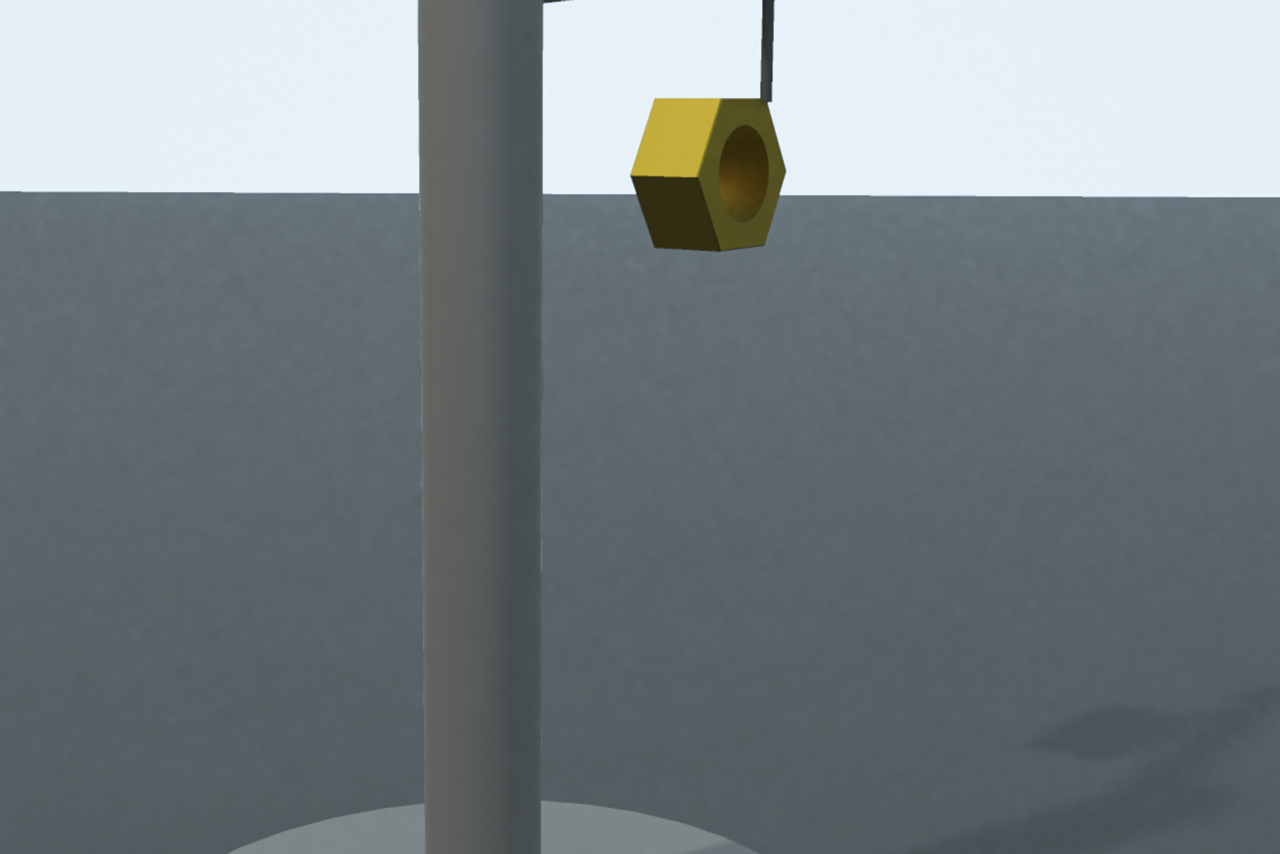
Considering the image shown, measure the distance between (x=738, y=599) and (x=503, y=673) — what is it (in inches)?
12.35

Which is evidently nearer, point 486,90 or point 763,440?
point 486,90

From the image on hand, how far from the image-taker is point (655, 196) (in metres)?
0.36

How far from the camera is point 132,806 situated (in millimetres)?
420

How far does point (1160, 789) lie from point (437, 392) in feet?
0.79

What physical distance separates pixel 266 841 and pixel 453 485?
0.368 feet

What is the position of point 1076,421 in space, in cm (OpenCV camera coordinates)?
(25.4, -0.3, 100.7)

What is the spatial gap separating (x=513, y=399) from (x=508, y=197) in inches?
1.36

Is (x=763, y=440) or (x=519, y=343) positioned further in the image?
(x=763, y=440)

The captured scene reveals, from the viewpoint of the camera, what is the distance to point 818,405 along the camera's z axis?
105.4cm

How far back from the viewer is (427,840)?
12.47 inches

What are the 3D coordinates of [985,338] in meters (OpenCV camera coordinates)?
(0.283, -0.072, 1.414)

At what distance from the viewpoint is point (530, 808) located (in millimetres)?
315

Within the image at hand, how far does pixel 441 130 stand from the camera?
29.1 cm

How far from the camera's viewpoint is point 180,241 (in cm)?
247.7

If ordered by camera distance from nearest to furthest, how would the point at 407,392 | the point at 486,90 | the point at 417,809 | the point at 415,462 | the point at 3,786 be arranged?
the point at 486,90, the point at 417,809, the point at 3,786, the point at 415,462, the point at 407,392

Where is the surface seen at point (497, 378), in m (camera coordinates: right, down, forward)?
(-0.024, -0.008, 0.297)

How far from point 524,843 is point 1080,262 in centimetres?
208.2

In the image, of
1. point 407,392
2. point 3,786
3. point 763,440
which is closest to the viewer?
point 3,786

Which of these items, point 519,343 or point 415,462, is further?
point 415,462

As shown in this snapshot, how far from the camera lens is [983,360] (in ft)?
4.18

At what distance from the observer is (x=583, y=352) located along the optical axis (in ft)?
4.24

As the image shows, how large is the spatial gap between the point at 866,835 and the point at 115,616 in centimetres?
29.1
